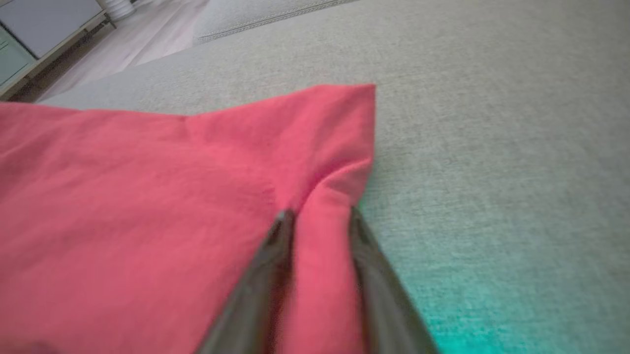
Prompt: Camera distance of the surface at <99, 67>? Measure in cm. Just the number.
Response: 160.5

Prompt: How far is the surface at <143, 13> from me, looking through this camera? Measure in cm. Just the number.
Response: 229.3

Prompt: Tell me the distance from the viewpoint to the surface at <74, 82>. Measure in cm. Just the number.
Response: 156.1

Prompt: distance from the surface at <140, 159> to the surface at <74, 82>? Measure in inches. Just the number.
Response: 88.7

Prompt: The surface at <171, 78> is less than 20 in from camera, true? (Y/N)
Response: Y.

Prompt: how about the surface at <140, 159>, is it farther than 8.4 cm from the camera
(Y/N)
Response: Y.

